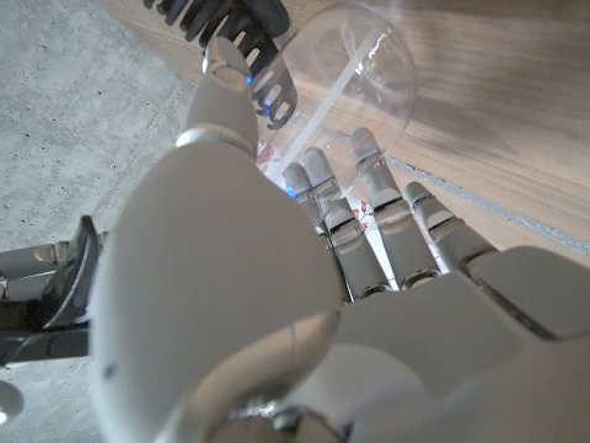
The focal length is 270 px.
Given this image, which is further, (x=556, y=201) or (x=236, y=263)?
(x=556, y=201)

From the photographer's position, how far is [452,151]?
18.1cm

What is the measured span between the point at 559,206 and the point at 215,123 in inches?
7.70

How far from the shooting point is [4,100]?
61.2 centimetres

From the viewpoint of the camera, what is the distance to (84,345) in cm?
22.3

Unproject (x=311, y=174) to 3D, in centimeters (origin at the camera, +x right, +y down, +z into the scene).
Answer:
(0.9, -2.2, 13.9)

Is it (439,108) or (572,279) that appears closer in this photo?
(572,279)

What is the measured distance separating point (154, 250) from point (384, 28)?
12.2cm

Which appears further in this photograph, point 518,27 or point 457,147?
point 457,147

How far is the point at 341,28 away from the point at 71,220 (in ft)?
2.919

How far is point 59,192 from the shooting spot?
28.74 inches

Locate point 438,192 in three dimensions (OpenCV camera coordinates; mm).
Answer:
(141, -26, 257)

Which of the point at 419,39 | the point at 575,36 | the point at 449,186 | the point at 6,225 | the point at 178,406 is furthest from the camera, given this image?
the point at 6,225

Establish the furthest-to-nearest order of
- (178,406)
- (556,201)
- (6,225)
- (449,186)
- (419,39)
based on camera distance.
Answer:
(6,225)
(449,186)
(556,201)
(419,39)
(178,406)

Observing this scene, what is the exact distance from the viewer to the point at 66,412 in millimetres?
1041

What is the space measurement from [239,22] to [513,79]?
160mm

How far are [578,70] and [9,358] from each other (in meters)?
0.343

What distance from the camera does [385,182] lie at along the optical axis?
13.2cm

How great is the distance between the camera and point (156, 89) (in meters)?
0.749

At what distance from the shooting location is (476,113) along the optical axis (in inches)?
5.40

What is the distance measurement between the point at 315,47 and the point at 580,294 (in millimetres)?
121

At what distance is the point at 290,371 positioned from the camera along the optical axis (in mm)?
47

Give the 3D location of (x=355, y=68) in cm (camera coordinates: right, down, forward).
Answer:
(2.8, -6.4, 12.5)
